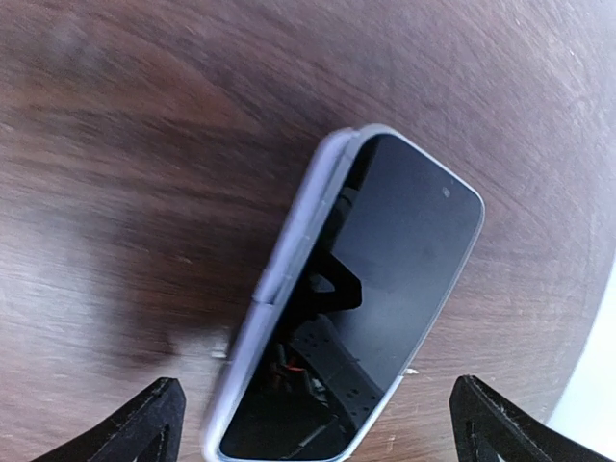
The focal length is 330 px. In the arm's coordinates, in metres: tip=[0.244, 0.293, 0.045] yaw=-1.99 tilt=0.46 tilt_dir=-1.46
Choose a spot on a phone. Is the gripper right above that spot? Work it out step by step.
Phone: pixel (323, 329)
Where the gripper would land: (290, 363)
Gap right in the picture: about 0.013 m
Gap up in the picture: about 0.011 m
Picture right, in the arm's axes = (cos(yaw), sin(yaw)) = (cos(-1.99), sin(-1.99)) = (-0.407, -0.913)
Picture up, in the arm's axes = (-sin(yaw), cos(yaw)) = (0.913, -0.407)
Move = gap right * picture right + gap up * picture up = 0.013 * (-0.407, -0.913) + 0.011 * (0.913, -0.407) = (0.005, -0.016) m
Goal = tip + move = (0.244, 0.293) + (0.005, -0.016) = (0.249, 0.277) m
Length of the move = sqrt(0.005^2 + (-0.016)^2) = 0.017 m
Lined up (within 0.02 m)? 0.017 < 0.02, so yes
